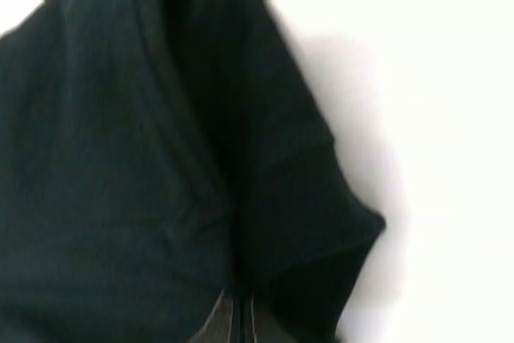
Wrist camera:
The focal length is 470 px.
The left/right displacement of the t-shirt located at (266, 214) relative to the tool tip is 0.8 centimetres right.
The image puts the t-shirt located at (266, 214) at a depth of 14.6 centimetres.
